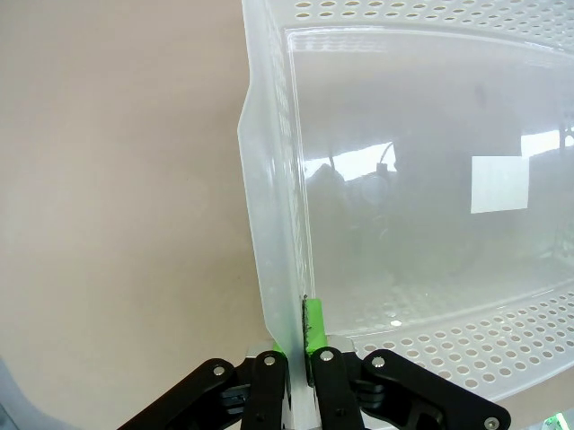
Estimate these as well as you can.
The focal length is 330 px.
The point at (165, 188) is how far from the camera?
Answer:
Looks like 21.4 cm.
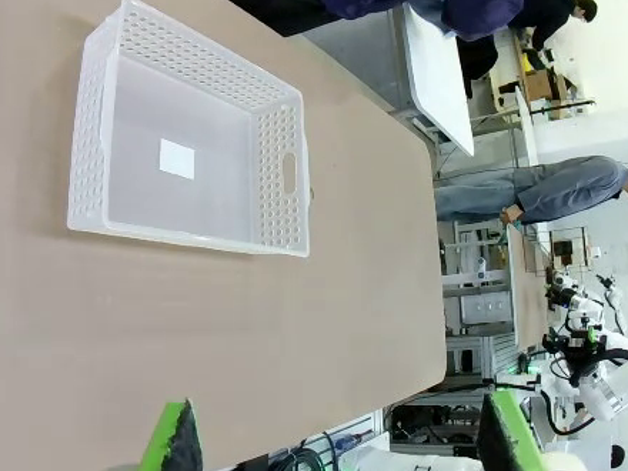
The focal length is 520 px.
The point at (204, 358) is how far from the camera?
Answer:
Looks like 53.6 cm.
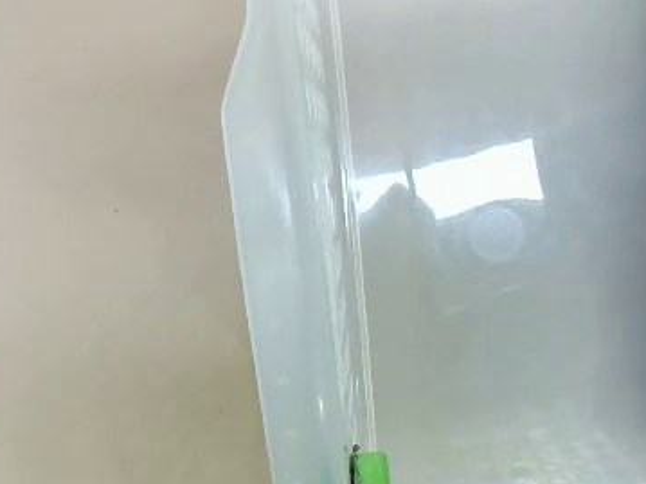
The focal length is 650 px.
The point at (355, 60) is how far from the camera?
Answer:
Looks like 19.5 cm.
